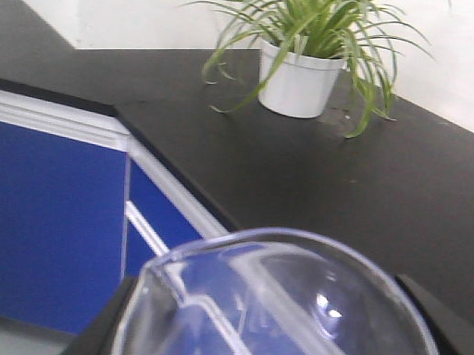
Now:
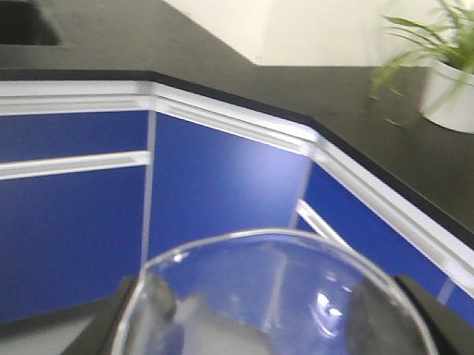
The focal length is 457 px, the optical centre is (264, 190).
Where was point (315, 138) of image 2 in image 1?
[125, 130]
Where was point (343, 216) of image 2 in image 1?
[159, 219]
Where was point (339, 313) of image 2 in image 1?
moved
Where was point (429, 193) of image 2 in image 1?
[220, 190]
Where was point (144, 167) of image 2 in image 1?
out of view
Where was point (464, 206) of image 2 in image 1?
[256, 203]
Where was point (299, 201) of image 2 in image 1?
[126, 204]
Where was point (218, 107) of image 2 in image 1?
[10, 99]
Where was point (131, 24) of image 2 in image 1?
out of view
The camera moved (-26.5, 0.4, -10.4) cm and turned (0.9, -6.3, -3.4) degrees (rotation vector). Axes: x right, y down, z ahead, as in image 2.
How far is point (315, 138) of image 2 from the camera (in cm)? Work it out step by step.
In image 1: (125, 130)
Lens distortion: small
Corrected for the turn = (125, 130) rotated by (-0.9, 6.3, 3.4) degrees = (182, 132)
Disparity in x = 182 - 315 = -133 px
Pixels from centre = 182 - 264 = -82 px
Depth = (focal length * move right - pixels from centre * move ahead) / disparity = (457 * (-26.5) - (-82) * (-10.4)) / (-133) = (-12110.5 - 852.8) / (-133) = -12963.3 / (-133) = 97.5 cm
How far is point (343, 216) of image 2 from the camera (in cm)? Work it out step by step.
In image 1: (159, 219)
Lens distortion: small
Corrected for the turn = (159, 219) rotated by (-0.9, 6.3, 3.4) degrees = (209, 221)
Disparity in x = 209 - 343 = -134 px
Pixels from centre = 209 - 264 = -55 px
Depth = (focal length * move right - pixels from centre * move ahead) / disparity = (457 * (-26.5) - (-55) * (-10.4)) / (-134) = (-12110.5 - 572) / (-134) = -12682.5 / (-134) = 94.6 cm
